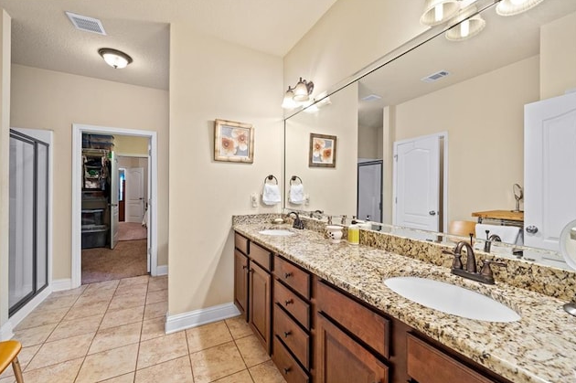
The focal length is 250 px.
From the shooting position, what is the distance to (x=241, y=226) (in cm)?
239

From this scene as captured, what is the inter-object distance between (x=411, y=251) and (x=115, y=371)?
207 centimetres

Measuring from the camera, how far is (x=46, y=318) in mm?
2367

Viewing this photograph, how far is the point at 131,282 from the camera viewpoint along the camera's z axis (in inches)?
128

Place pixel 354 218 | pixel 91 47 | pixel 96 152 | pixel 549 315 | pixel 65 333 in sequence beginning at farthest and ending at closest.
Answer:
pixel 96 152 > pixel 91 47 > pixel 65 333 > pixel 354 218 > pixel 549 315

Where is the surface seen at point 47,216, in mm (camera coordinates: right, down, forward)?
(-2827, 290, 2907)

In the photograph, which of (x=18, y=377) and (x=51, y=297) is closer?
(x=18, y=377)

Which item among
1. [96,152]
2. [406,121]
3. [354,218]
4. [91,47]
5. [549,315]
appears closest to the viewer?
[549,315]

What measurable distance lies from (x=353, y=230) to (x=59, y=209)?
11.5 feet

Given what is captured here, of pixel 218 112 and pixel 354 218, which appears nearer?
pixel 354 218

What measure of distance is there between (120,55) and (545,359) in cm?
362

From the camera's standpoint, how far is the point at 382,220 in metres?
1.59

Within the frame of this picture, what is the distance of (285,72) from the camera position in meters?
2.69

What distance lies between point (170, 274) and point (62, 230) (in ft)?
6.37

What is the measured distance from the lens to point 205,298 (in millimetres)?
2346

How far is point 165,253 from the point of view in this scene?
3.60m

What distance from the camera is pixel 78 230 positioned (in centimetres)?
310

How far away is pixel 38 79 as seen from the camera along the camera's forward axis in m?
2.94

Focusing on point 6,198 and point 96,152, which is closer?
point 6,198

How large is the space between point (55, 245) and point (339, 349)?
364cm

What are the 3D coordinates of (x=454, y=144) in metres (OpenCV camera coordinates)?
(0.81, -0.22, 1.19)

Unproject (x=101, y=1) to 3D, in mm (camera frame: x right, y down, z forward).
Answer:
(-1444, -1478, 1913)

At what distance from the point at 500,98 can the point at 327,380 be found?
4.63ft
